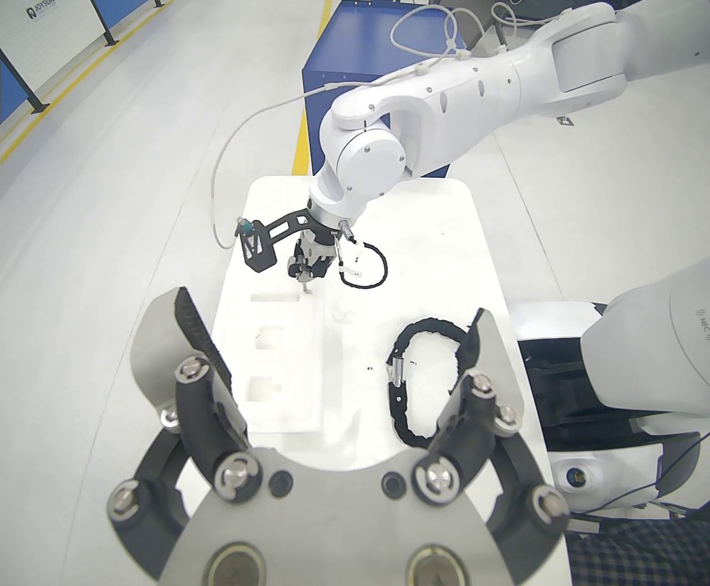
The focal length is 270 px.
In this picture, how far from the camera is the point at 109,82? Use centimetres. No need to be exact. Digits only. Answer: 229
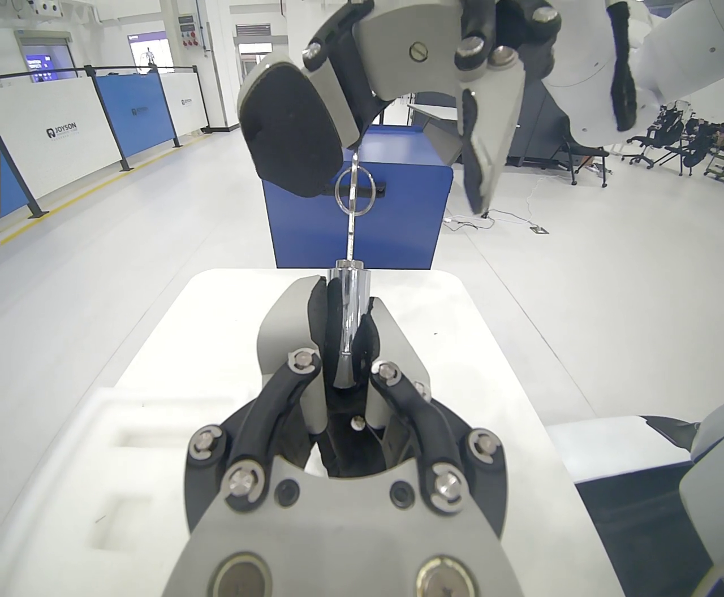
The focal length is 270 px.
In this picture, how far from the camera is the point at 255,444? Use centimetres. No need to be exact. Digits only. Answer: 7
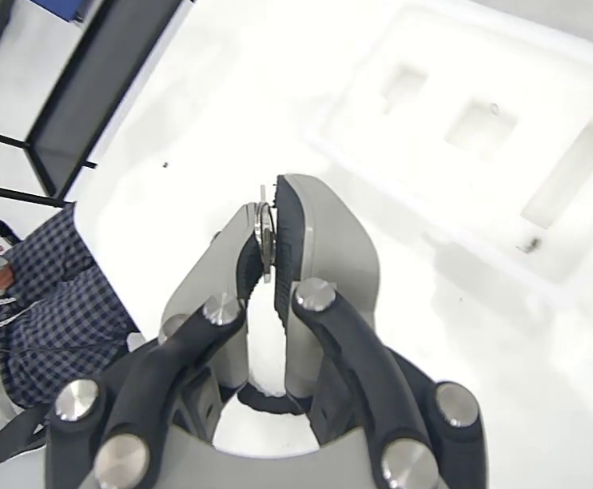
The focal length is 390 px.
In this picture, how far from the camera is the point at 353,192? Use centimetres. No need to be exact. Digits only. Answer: 44
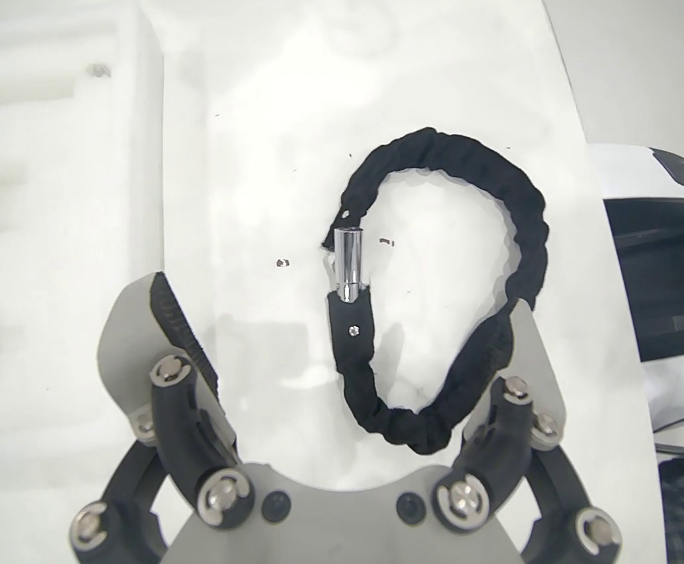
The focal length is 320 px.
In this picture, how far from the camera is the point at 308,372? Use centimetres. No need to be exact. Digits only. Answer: 22
